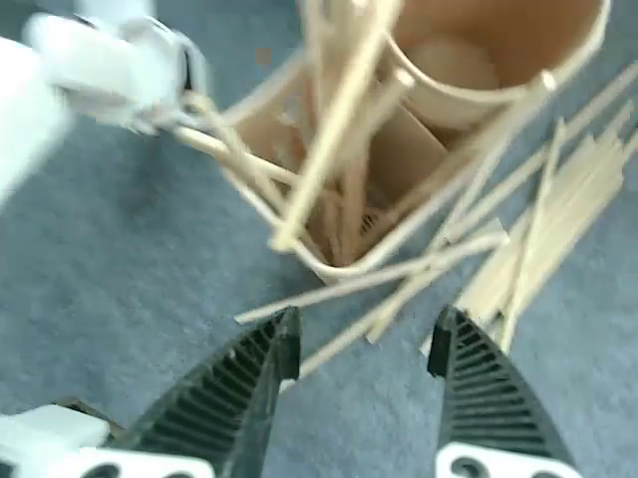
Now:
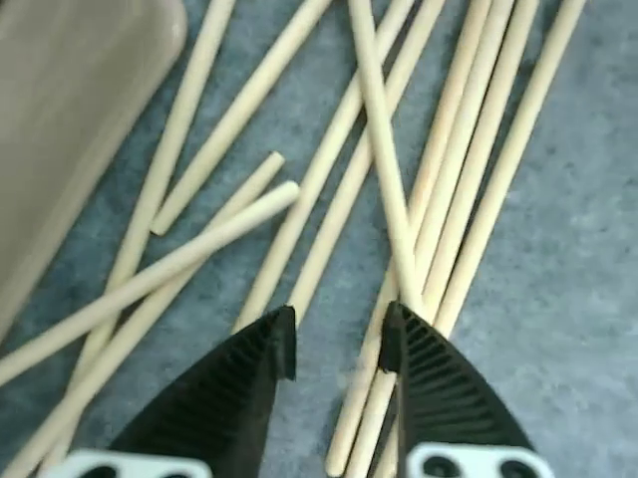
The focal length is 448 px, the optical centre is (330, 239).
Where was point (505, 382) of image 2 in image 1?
[569, 343]
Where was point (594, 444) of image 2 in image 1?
[607, 384]
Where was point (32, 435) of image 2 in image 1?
[365, 310]
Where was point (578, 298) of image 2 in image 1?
[608, 315]
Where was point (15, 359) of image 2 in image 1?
[372, 276]
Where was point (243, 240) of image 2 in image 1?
[466, 254]
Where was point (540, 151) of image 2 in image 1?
[600, 249]
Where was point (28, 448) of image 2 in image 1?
[364, 314]
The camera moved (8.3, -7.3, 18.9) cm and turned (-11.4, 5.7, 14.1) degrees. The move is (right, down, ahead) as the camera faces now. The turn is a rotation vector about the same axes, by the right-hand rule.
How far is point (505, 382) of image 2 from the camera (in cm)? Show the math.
Match in image 1: (569, 343)
Lens distortion: small
Corrected for the turn = (569, 343) rotated by (11.4, -5.7, -14.1) degrees = (518, 198)
Disparity in y = 198 - 382 = -184 px
Pixels from centre = 198 - 239 = -41 px
Depth = (focal length * move down - pixels from centre * move ahead) / disparity = (448 * (-7.3) - (-41) * 18.9) / (-184) = (-3270.4 - (-774.9)) / (-184) = -2495.5 / (-184) = 13.6 cm
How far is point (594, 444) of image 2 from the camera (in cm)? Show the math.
Match in image 1: (607, 384)
Lens distortion: small
Corrected for the turn = (607, 384) rotated by (11.4, -5.7, -14.1) degrees = (556, 226)
Disparity in y = 226 - 444 = -218 px
Pixels from centre = 226 - 239 = -13 px
Depth = (focal length * move down - pixels from centre * move ahead) / disparity = (448 * (-7.3) - (-13) * 18.9) / (-218) = (-3270.4 - (-245.7)) / (-218) = -3024.7 / (-218) = 13.9 cm
